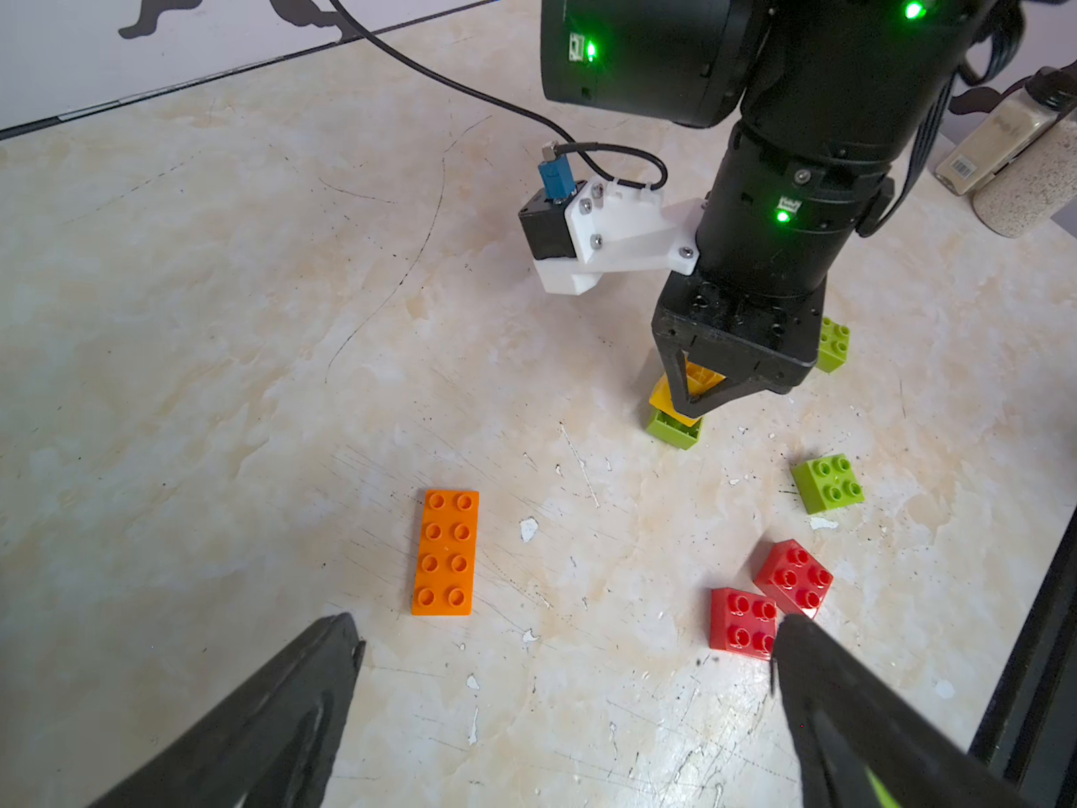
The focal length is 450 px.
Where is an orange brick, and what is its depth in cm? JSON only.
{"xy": [451, 512], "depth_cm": 26.5}
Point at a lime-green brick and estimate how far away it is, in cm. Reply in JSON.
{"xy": [828, 483], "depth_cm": 30.5}
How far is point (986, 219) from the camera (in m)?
0.482
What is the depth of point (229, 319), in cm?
30.1
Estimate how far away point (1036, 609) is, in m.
0.313
